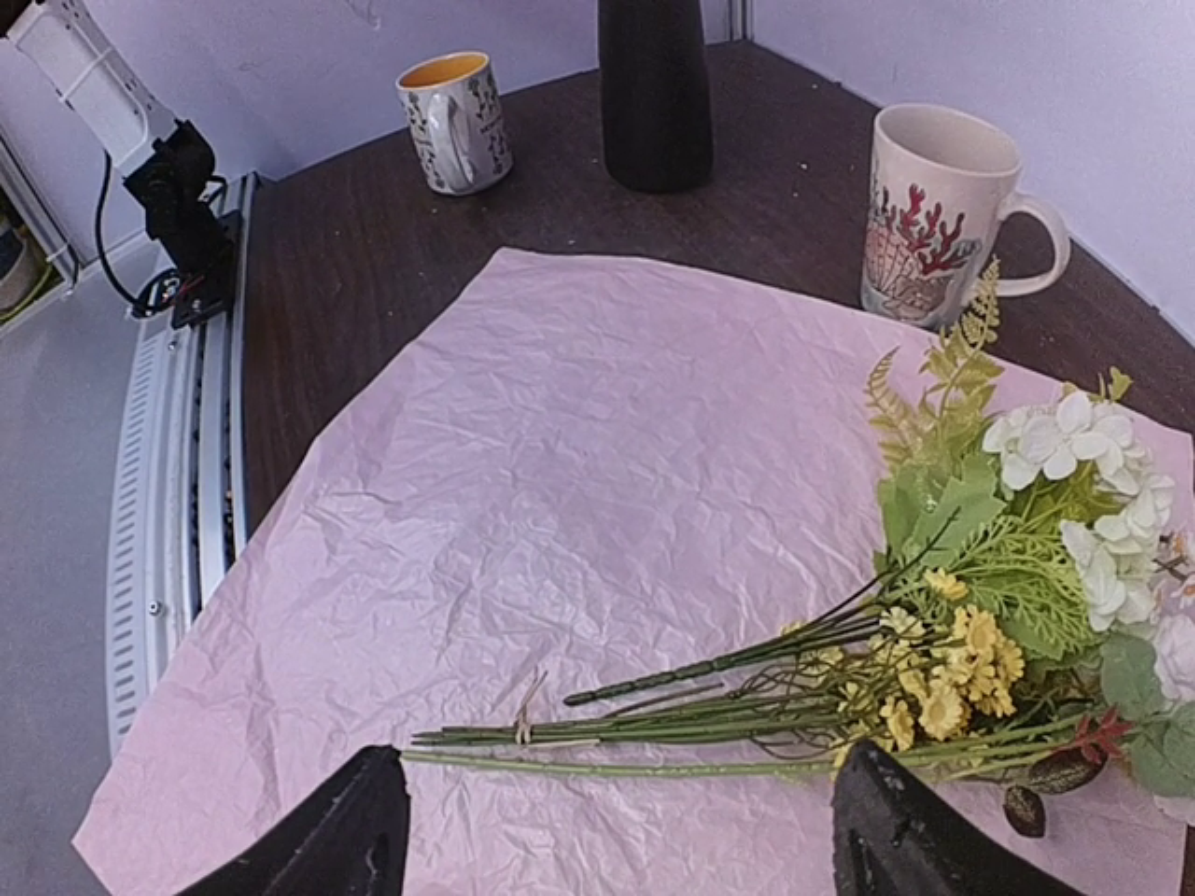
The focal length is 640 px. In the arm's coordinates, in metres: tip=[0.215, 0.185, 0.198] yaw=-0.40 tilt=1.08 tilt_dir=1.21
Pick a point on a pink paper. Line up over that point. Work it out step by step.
Pink paper: at (607, 476)
Where the gripper would land: (649, 835)
Gap right in the image ≈ -0.015 m
Gap up in the image ≈ 0.188 m
Image right, in the arm's axes = (cos(yaw), sin(yaw)) = (cos(-0.40), sin(-0.40)) = (0.921, -0.389)
Image up, in the arm's axes = (-sin(yaw), cos(yaw)) = (0.389, 0.921)
Move = gap right × image right + gap up × image up = -0.015 × (0.921, -0.389) + 0.188 × (0.389, 0.921) = (0.059, 0.179) m
Goal = tip + move = (0.215, 0.185) + (0.059, 0.179) = (0.274, 0.364) m
Distance to move = √(0.059² + 0.179²) = 0.188 m
Lined up before the move (within 0.02 m)? 0.188 ≥ 0.02, so no
